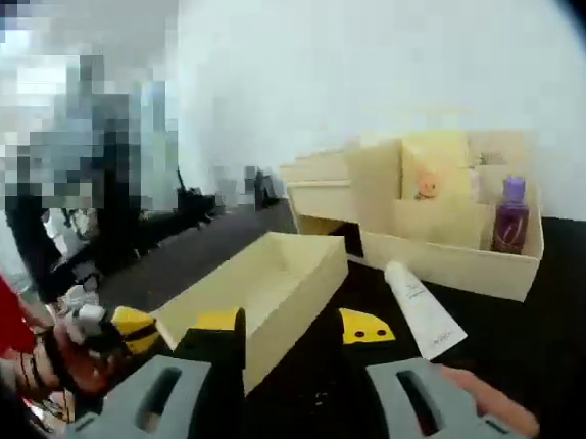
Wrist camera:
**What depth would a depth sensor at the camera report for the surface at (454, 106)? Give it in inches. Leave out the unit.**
9.5

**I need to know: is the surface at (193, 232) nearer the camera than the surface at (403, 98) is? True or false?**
false

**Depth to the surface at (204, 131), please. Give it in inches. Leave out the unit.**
41.5

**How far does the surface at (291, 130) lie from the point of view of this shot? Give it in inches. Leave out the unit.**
22.4

